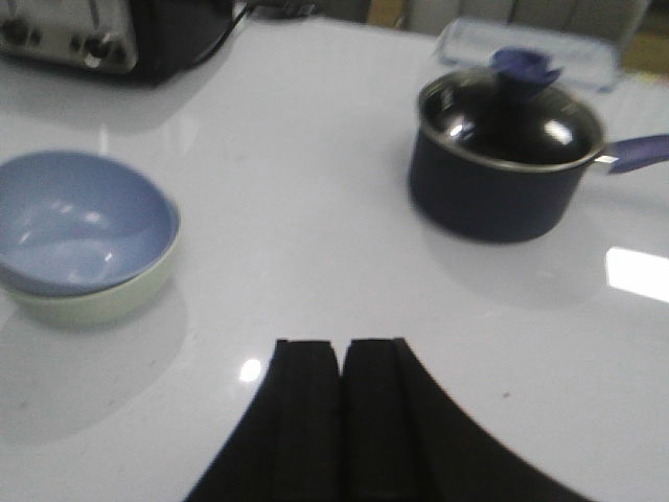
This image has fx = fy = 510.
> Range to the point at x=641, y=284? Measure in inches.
Roughly 18.2 inches.
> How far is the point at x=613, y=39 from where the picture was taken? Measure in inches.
Roughly 41.9 inches.
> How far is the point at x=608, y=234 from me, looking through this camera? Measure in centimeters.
Roughly 51.2 centimeters.
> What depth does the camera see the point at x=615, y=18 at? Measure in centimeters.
Roughly 104.7 centimeters.
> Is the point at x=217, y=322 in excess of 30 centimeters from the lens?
Yes.
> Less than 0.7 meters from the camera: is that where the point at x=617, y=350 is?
Yes.
